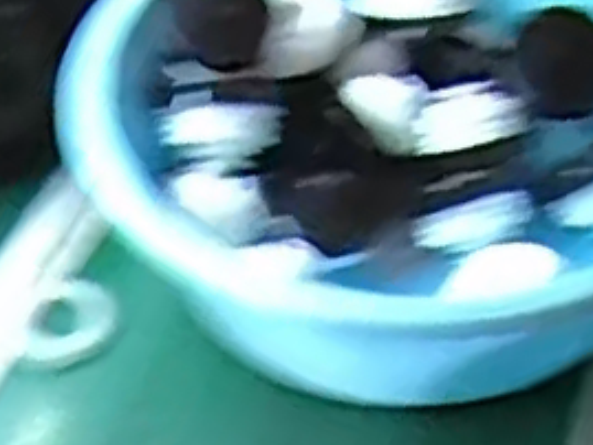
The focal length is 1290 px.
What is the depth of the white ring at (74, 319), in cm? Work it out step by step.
Edges: (24, 326), (118, 326)
True size ≈ 5.5 cm
Apparent size = 118 - 24 = 94 px
Depth = focal length × true size / apparent size = 1290 × 5.5 / 94 = 75.5 cm
